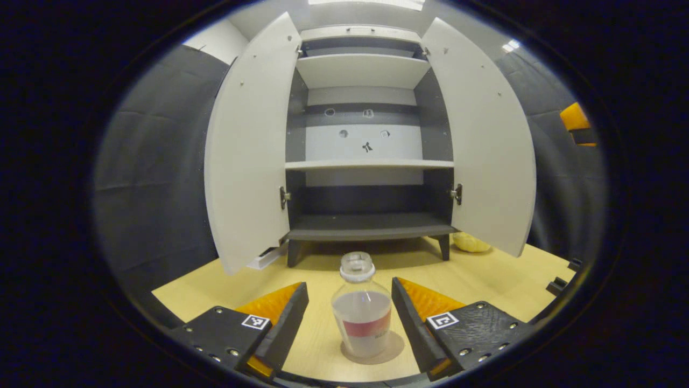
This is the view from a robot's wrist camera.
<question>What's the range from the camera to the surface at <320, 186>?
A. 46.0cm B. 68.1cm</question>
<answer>B</answer>
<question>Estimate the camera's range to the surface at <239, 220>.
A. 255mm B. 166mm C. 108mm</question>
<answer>A</answer>
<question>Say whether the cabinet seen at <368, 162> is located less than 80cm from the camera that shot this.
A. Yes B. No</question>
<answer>A</answer>
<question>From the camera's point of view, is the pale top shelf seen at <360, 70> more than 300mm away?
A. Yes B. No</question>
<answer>A</answer>
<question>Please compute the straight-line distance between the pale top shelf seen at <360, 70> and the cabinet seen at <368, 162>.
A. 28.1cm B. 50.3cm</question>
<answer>B</answer>
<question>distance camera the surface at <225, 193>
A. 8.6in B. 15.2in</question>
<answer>A</answer>
